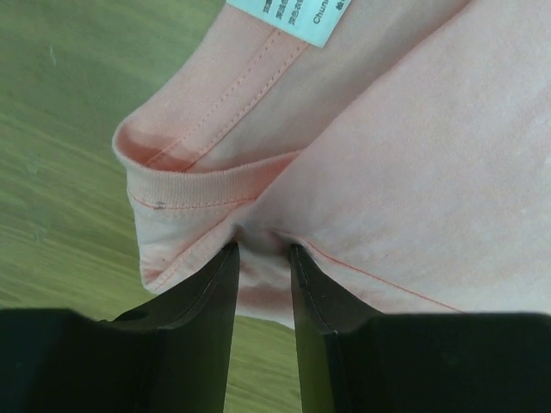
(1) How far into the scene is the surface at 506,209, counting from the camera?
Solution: ~13.2 centimeters
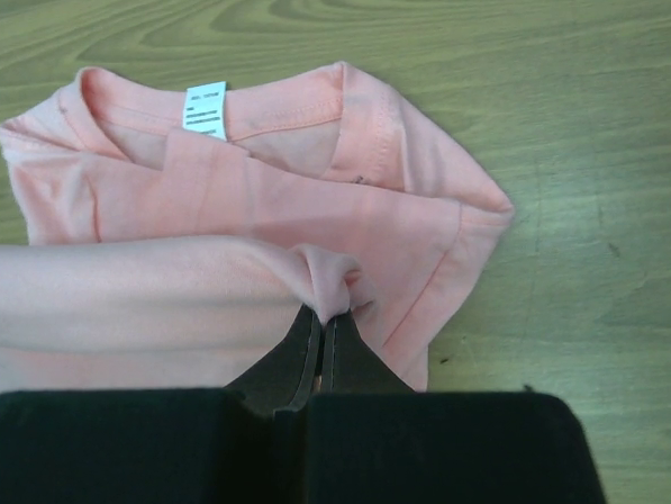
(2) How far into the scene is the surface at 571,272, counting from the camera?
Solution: ~21.5 centimeters
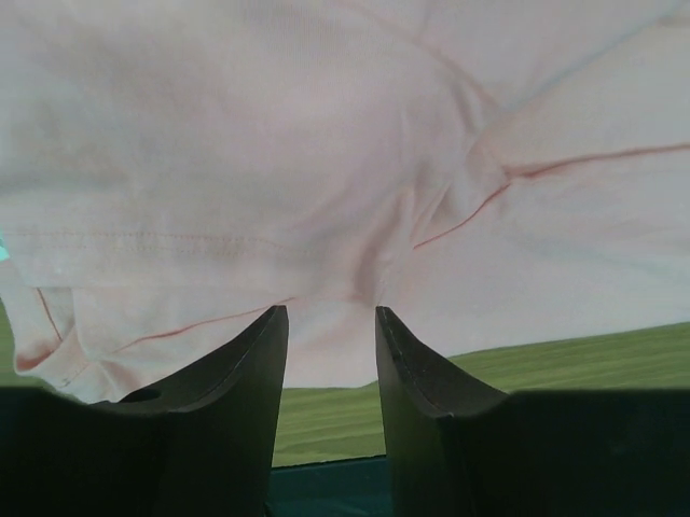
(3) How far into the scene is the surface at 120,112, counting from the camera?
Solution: ~16.9 centimeters
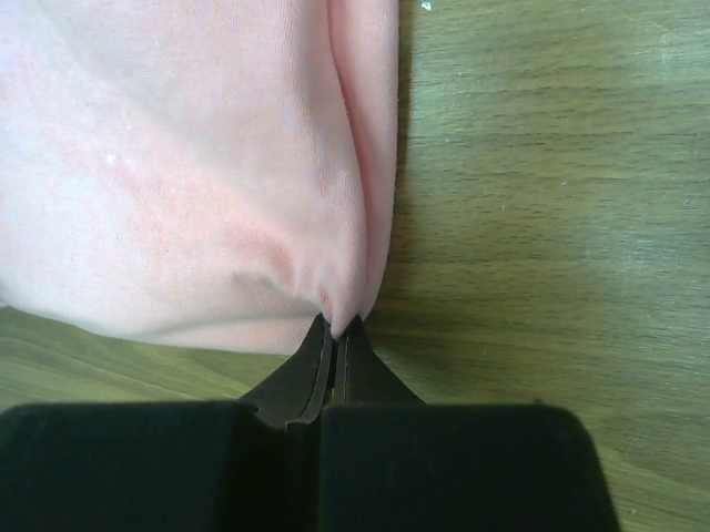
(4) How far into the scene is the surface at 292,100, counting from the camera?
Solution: ~12.0 centimeters
